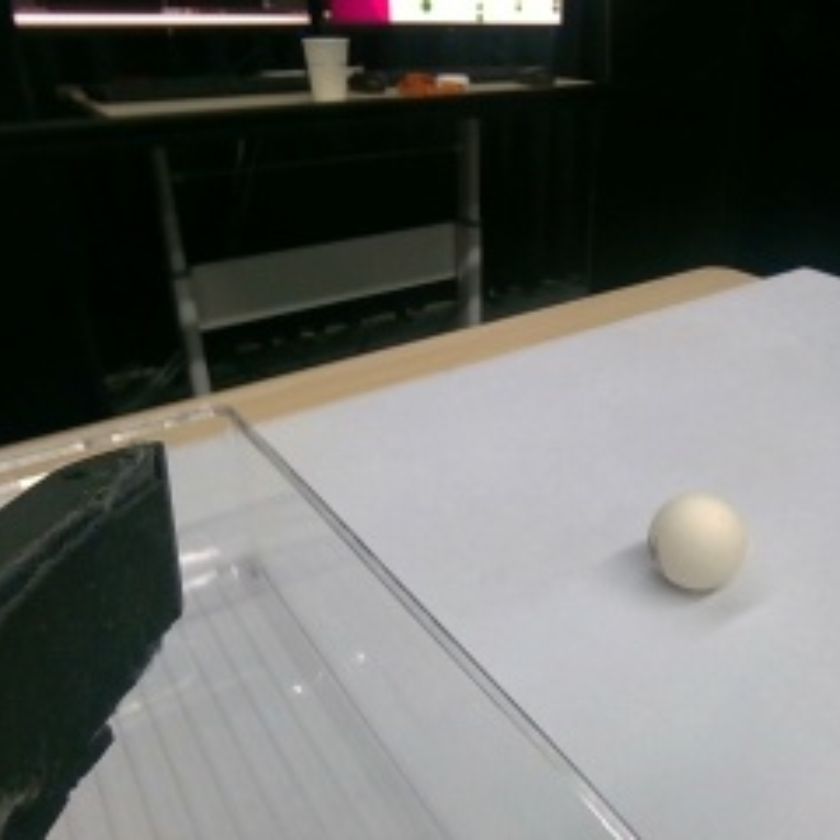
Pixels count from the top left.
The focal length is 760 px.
[request] Pulled directly away from the camera, would the white cup lead the way ahead of the white ball?
[reply] Yes.
[request] Compared with the white cup, does the white ball need the focus ring turned more toward infinity?
[reply] No.
[request] If a line-scan sensor read this frame column by column starting from the right edge, which would it capture first, the white ball or the white cup?
[reply] The white ball.
[request] Does nudging the white ball on its right side, as the camera sees it, move it closer or farther, relative to the white cup?
[reply] Closer.
